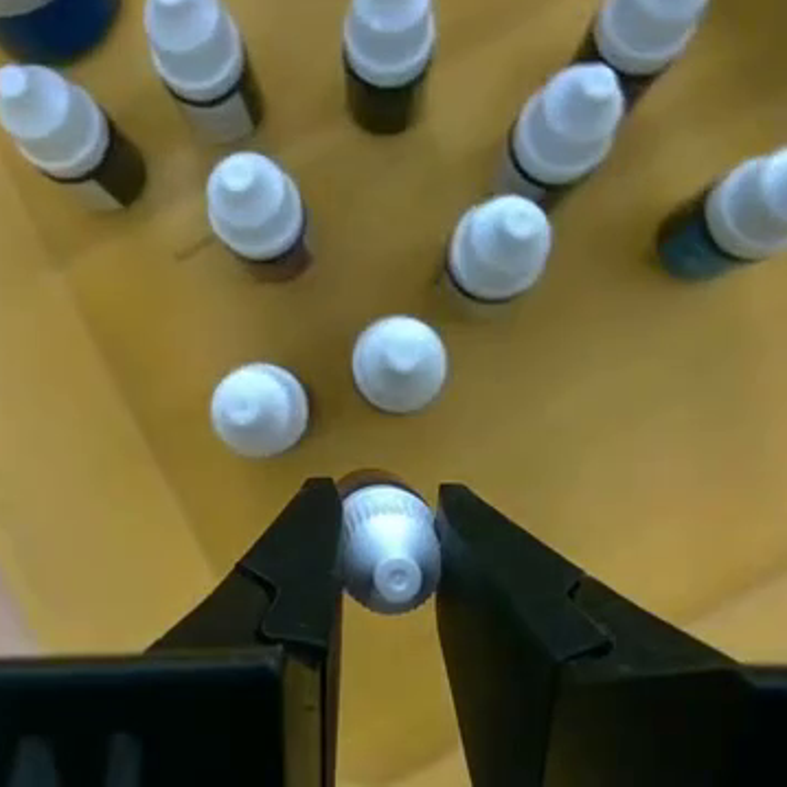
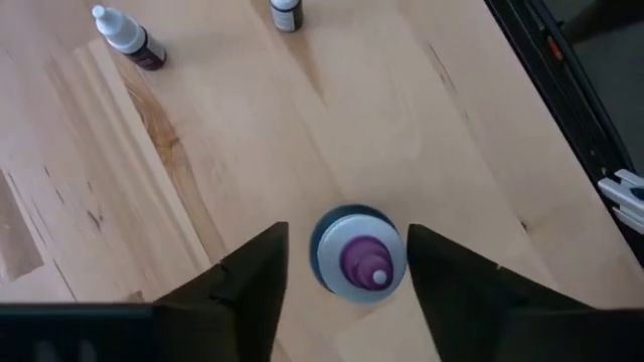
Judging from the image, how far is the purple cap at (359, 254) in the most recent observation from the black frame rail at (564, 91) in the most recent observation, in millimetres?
About 194mm.
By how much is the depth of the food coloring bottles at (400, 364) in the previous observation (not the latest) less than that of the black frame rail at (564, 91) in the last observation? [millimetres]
74mm.
